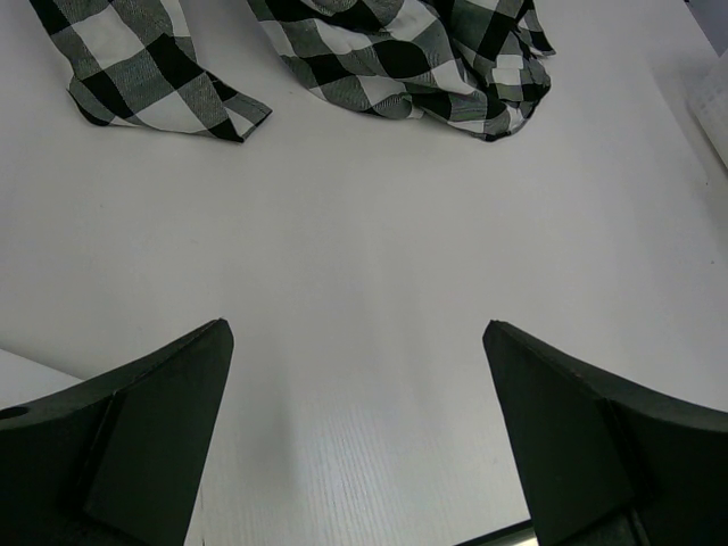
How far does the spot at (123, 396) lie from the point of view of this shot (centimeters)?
Roughly 8.4 centimeters.
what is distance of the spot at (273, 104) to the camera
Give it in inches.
Roughly 17.2 inches.
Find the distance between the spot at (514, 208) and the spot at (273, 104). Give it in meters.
Roughly 0.270 meters.
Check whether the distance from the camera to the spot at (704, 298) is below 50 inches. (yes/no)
Yes.
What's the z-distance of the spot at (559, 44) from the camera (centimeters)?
Roughly 60.2 centimeters.
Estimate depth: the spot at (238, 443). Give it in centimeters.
Roughly 31.7 centimeters.
